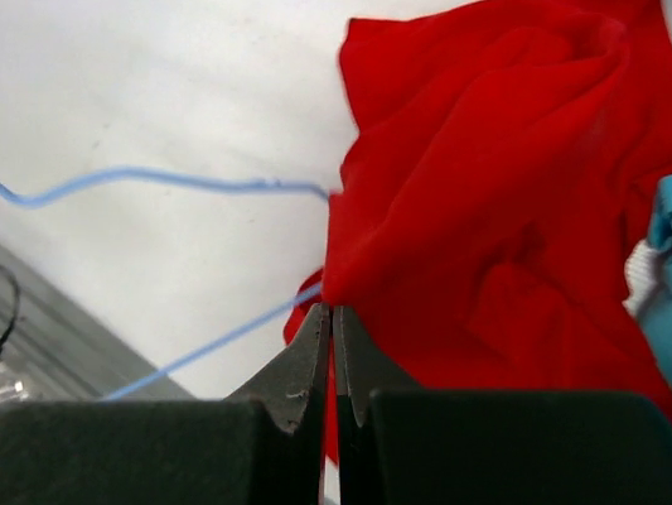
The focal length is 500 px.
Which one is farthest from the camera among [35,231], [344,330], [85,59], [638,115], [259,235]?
[35,231]

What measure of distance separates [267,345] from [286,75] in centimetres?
21.3

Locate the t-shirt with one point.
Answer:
[494,159]

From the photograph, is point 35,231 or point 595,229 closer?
point 595,229

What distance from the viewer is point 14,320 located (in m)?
0.51

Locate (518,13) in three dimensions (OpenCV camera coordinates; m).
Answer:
(0.112, -0.146, 0.296)

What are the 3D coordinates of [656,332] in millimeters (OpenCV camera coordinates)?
(183, 46, 282)

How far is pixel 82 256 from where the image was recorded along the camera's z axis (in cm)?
47.2

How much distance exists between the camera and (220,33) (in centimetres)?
39.7

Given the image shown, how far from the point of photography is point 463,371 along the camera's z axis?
288 millimetres

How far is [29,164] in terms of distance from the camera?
49.0 centimetres

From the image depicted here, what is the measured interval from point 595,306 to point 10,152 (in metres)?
0.55

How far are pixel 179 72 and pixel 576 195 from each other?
1.062 ft

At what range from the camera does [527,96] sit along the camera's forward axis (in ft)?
0.82

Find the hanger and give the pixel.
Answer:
(154,177)

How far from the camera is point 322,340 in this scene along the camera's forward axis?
11.4cm

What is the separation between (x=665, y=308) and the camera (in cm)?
27.6

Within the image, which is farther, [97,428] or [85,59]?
[85,59]

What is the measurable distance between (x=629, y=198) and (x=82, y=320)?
1.542ft
